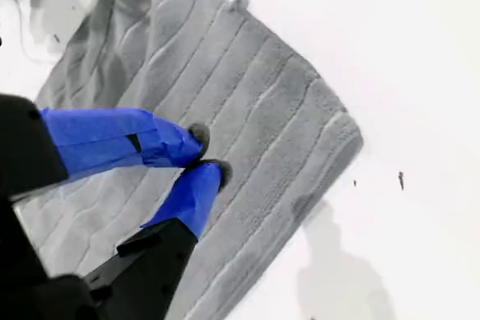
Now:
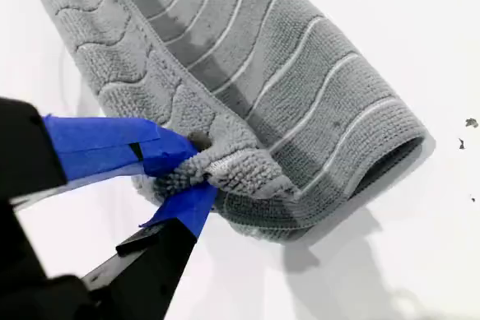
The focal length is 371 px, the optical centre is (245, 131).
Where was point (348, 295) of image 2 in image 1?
out of view
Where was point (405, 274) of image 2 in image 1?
out of view
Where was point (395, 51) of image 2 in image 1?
[290, 268]
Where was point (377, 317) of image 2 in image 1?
out of view
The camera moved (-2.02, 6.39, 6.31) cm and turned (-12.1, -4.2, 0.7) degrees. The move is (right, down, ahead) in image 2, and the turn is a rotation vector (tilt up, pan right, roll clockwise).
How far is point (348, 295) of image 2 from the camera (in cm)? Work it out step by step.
Match in image 1: out of view, so can't triangulate
Depth ≈ 15.2 cm
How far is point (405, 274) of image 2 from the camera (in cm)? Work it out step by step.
Match in image 1: out of view, so can't triangulate
Depth ≈ 14.2 cm
